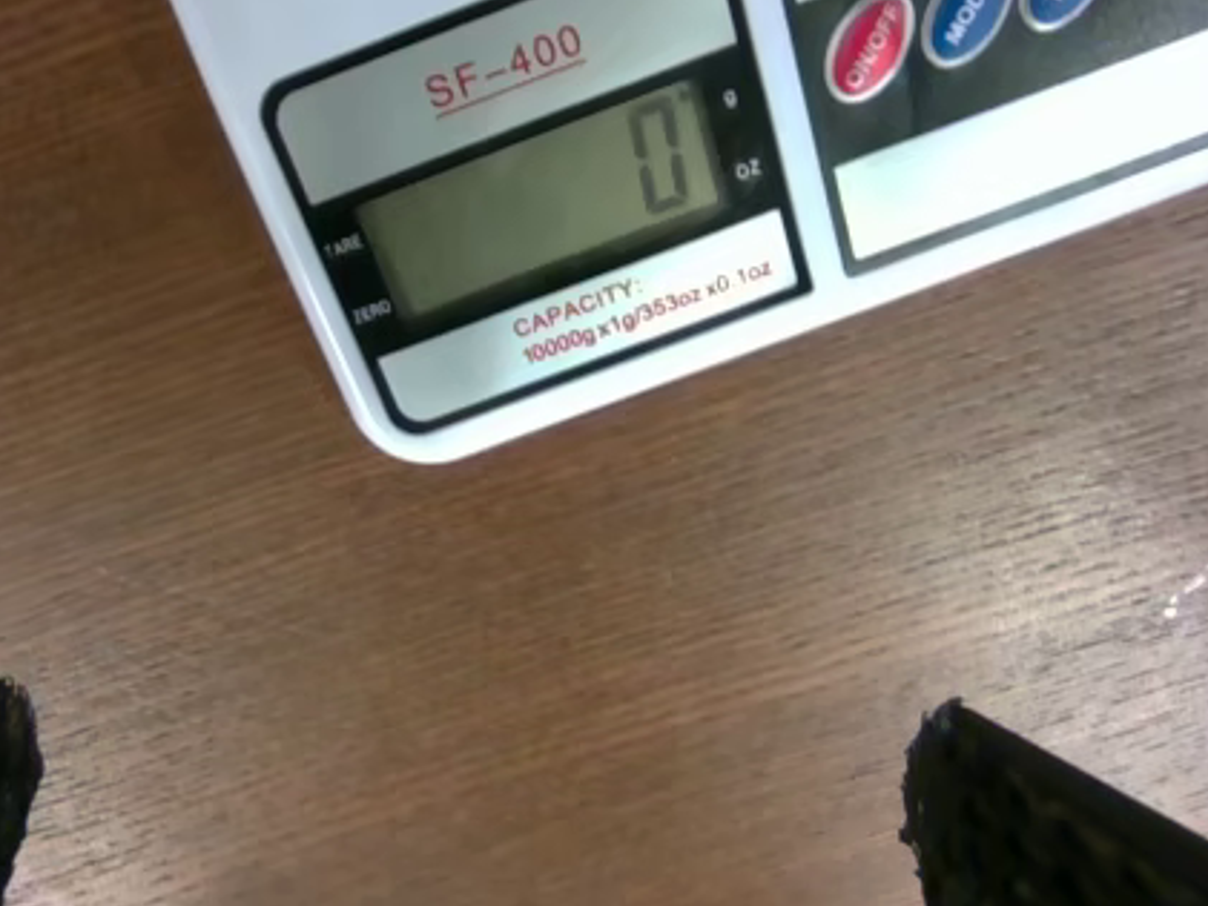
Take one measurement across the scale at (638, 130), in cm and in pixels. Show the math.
Real span ≈ 14.5 cm
Edge pixels: (248, 182), (1206, 182)
Span in the image = 1206 - 248 = 958 px
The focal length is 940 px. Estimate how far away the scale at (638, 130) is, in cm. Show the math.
Distance = focal length · real span / span in the image = 940 · 14.5 / 958 = 14.2 cm
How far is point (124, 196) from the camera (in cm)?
15.2
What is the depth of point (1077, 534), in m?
0.17
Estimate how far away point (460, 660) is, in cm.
17.4
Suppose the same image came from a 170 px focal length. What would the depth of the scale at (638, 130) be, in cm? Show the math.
Distance = focal length · real span / span in the image = 170 · 14.5 / 958 = 2.6 cm
